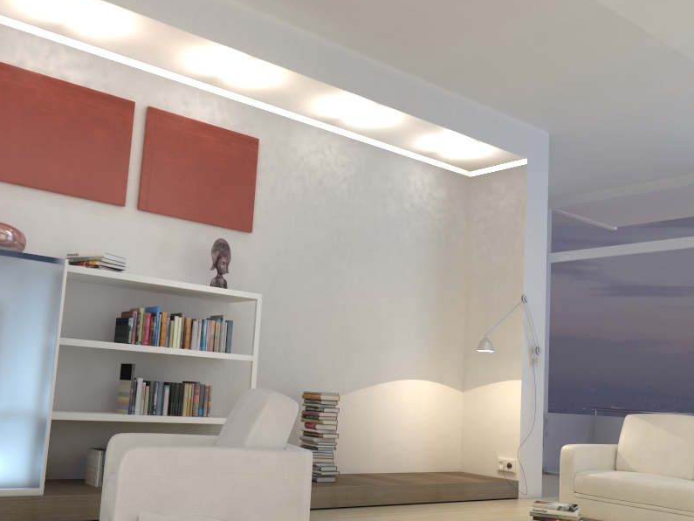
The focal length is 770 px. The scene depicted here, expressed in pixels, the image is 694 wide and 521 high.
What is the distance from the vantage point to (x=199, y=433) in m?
5.84

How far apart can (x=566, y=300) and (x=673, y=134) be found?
240 inches

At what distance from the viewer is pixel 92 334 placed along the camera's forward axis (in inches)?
211

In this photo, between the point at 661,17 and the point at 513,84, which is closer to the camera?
the point at 661,17

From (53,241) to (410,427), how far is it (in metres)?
3.74

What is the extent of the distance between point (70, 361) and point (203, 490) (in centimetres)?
227

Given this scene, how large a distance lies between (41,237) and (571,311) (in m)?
10.3

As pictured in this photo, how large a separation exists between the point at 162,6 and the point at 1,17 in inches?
43.3

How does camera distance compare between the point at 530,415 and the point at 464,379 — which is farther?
the point at 464,379

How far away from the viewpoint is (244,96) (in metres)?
6.41

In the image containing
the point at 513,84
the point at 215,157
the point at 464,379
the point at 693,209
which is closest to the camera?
the point at 215,157

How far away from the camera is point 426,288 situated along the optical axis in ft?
25.0

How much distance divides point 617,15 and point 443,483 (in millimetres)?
3869

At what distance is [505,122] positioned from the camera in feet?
24.6

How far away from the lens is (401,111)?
6593mm

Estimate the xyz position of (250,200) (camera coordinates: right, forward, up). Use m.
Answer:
(-0.79, 6.32, 0.49)

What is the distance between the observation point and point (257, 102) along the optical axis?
6.49 meters

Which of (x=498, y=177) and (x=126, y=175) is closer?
(x=126, y=175)

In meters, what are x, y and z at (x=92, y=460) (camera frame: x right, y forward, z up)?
(-1.67, 4.98, -1.31)

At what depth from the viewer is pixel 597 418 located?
1073 cm

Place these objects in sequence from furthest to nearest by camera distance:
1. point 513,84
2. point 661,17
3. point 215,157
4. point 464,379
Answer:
point 464,379 > point 513,84 > point 215,157 > point 661,17

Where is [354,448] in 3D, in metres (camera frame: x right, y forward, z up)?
(0.07, 6.83, -1.67)

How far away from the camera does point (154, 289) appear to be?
5.51 m
